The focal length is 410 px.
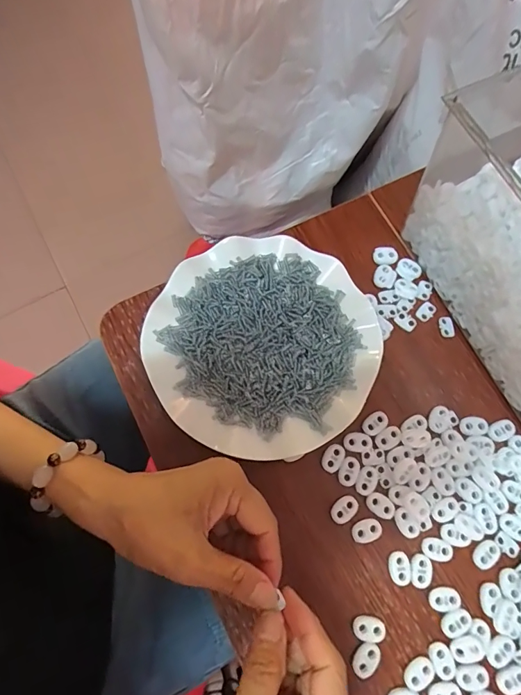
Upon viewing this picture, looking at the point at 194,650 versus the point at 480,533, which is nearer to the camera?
the point at 480,533

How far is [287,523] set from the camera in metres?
0.317

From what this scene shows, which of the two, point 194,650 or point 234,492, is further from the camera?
point 194,650

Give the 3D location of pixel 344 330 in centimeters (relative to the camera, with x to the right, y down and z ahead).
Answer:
(7.0, -1.4, 34.1)

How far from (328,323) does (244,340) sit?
0.072m

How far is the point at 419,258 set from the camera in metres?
0.376

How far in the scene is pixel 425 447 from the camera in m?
0.326

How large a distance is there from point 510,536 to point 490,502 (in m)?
0.027

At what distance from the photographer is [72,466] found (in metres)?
0.260

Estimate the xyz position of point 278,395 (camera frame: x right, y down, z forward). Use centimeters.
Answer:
(1.5, 3.9, 32.6)

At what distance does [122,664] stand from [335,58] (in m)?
0.775

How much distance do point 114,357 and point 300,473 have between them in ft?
0.597

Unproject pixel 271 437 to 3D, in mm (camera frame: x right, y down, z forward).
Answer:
(8, 70, 318)

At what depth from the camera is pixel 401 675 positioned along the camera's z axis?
0.941ft

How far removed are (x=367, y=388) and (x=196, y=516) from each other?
164mm

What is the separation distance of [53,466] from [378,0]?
0.649 m

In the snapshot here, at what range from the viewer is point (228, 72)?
538mm

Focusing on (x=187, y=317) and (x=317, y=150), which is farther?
(x=317, y=150)

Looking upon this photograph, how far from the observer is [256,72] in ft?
1.806

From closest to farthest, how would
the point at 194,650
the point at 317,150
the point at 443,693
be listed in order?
the point at 443,693 < the point at 194,650 < the point at 317,150

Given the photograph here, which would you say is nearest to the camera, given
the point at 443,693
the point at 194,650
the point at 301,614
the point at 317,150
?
the point at 301,614

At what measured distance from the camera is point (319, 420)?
32.0 cm

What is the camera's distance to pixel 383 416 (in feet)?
1.102
